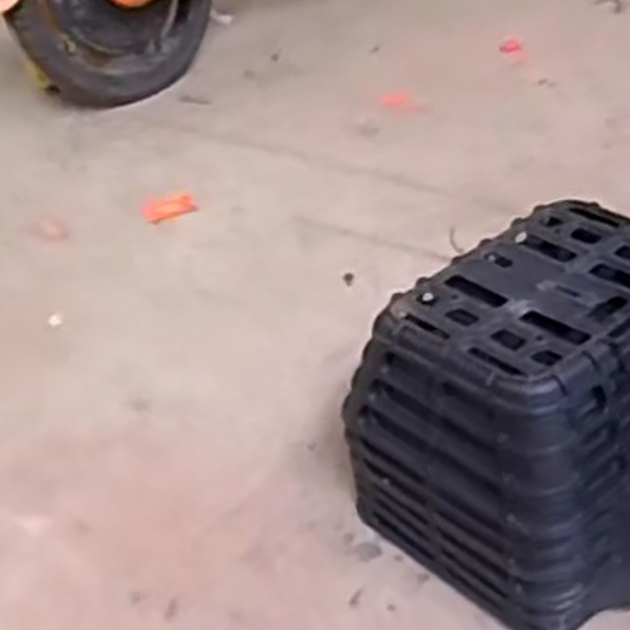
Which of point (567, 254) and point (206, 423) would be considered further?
point (206, 423)

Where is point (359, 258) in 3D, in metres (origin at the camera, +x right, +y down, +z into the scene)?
(0.059, -0.073, 1.358)

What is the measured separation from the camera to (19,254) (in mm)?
1445

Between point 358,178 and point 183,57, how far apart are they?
1.729ft

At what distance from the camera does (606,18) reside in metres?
1.863

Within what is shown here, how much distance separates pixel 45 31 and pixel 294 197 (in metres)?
0.530

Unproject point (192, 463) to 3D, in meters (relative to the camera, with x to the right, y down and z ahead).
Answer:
(-0.128, 0.156, 1.096)

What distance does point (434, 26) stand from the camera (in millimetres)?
1919

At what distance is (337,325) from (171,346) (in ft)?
0.663

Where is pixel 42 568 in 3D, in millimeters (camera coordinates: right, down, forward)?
(-262, 245, 1006)

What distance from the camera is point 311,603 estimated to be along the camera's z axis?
3.087ft

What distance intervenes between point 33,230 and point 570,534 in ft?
3.053

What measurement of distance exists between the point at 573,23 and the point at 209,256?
851mm

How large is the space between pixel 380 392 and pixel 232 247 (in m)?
0.590

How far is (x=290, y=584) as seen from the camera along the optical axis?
3.149ft

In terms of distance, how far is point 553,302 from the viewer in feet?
2.813

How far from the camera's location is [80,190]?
1.604m

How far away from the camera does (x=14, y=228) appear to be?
148.0 cm

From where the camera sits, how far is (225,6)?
83.36 inches
